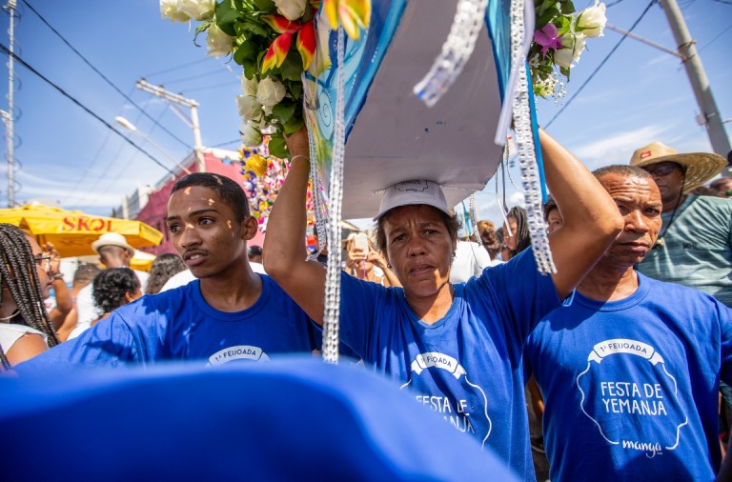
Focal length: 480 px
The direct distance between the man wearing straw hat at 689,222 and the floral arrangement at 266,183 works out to 151 cm.
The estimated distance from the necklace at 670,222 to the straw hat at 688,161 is 25 cm.
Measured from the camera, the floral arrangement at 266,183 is 181 cm away.
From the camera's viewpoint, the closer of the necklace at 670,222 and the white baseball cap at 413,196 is the white baseball cap.
